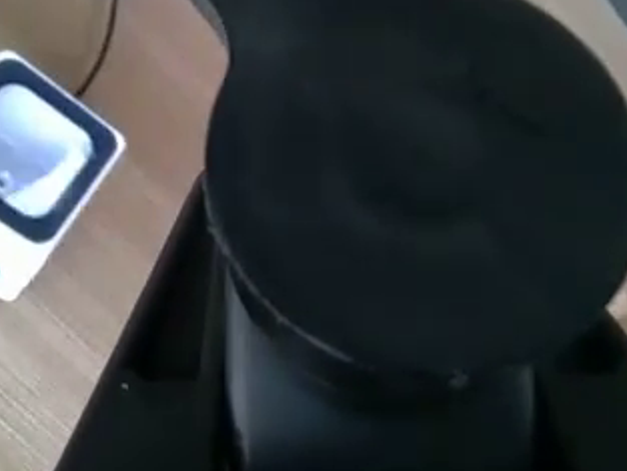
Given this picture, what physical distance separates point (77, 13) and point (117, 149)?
172 mm

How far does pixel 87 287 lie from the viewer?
430 mm

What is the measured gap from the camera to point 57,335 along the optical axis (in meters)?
0.407

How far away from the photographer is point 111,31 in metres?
0.517

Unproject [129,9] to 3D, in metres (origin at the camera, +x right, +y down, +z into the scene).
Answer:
(-0.157, -0.192, 0.537)

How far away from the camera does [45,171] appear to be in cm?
37.0

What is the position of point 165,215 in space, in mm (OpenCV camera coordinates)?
(-114, -15, 490)

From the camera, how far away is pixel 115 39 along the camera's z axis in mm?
516

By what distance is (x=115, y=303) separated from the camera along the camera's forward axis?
1.443ft

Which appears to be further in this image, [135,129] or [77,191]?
[135,129]

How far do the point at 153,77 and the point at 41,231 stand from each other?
0.221 meters

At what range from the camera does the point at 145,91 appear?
0.520 metres

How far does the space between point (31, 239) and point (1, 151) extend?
5.7 cm

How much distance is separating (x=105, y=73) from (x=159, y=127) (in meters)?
0.059

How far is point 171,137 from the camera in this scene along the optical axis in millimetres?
521

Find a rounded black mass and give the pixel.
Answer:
(421,177)
